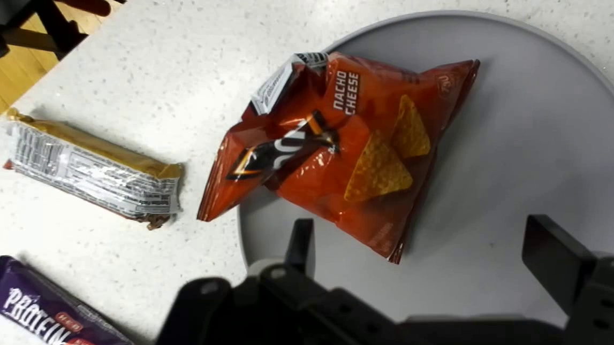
- nearer of the red nacho cheese bag and the grey plate: the red nacho cheese bag
